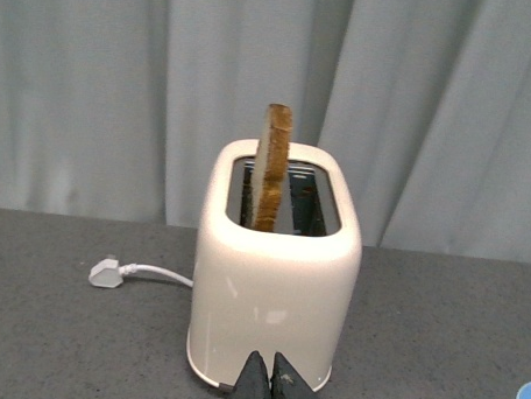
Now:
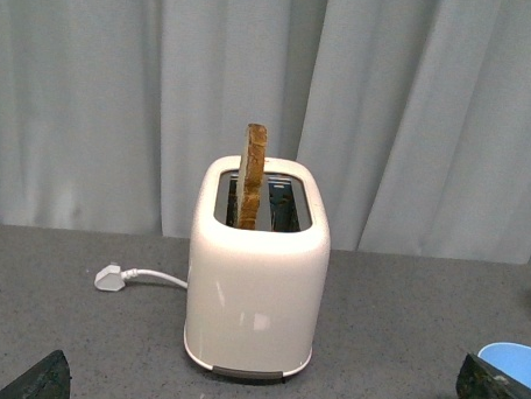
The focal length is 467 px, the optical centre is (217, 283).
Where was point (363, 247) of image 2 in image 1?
[387, 243]
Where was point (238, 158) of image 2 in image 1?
[255, 142]
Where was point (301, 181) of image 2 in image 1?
[326, 171]
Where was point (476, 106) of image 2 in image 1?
[527, 89]
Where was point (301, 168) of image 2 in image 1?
[326, 156]
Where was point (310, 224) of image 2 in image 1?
[338, 226]
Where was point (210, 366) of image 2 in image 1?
[216, 383]
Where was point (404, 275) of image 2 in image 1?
[431, 277]
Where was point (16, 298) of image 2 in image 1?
[2, 293]
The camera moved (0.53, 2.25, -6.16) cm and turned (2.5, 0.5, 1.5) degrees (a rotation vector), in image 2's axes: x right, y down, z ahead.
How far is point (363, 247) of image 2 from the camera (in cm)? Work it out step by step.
Match in image 1: (387, 243)
Lens distortion: small
Corrected for the turn = (387, 243) rotated by (-2.5, -0.5, -1.5) degrees = (381, 259)
Disparity in x = 381 - 363 = 18 px
Pixels from centre = 381 - 217 = 164 px
Depth = (focal length * move right - pixels from centre * move ahead) / disparity = (467 * 0.53 - 164 * (-6.16)) / 18 = (247.51 - (-1010.24)) / 18 = 1257.75 / 18 = 69.9 cm
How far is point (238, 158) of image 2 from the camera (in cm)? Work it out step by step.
Match in image 1: (255, 142)
Lens distortion: small
Corrected for the turn = (255, 142) rotated by (-2.5, -0.5, -1.5) degrees = (247, 163)
Disparity in x = 247 - 238 = 9 px, too small to triangulate
Depth by eye ≈ 53.9 cm
